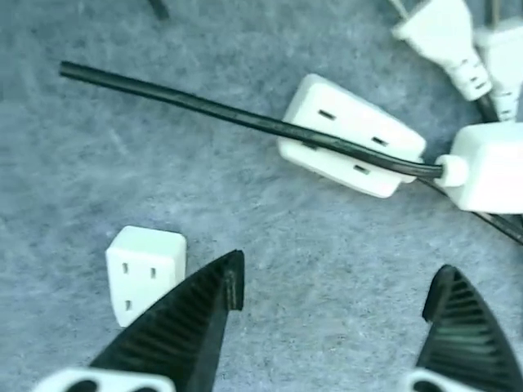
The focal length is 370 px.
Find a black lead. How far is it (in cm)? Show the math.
Pixel: (179, 100)
Opposite edges: (59, 65), (440, 175)
Apparent size = √((440 - 59)² + (175 - 65)²) = 397 px
Real size ≈ 13.9 cm
Depth = focal length × real size / apparent size = 370 × 13.9 / 397 = 13.0 cm
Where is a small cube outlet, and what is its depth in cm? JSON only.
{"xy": [145, 265], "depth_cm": 16.2}
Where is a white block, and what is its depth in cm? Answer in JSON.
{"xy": [491, 167], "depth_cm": 13.0}
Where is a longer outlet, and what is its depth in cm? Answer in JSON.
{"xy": [351, 135], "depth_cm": 13.3}
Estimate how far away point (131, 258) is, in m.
0.160
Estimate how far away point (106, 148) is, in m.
0.149
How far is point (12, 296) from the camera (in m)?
0.183
